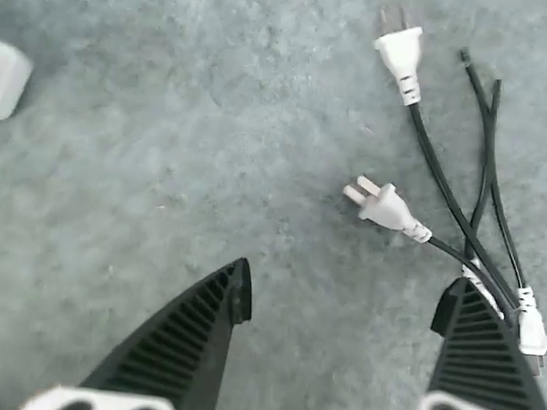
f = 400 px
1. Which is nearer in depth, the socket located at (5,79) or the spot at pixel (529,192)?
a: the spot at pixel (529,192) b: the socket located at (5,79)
b
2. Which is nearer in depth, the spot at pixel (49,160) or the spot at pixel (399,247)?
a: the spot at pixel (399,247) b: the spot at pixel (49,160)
b
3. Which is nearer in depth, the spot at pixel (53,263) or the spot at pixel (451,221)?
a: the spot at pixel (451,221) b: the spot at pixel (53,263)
b
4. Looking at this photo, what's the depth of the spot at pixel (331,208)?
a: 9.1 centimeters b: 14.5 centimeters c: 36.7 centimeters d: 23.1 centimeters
d
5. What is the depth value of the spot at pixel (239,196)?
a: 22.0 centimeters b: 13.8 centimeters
a
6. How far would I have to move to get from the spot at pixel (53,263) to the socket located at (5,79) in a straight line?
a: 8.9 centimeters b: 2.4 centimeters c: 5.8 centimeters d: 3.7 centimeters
a
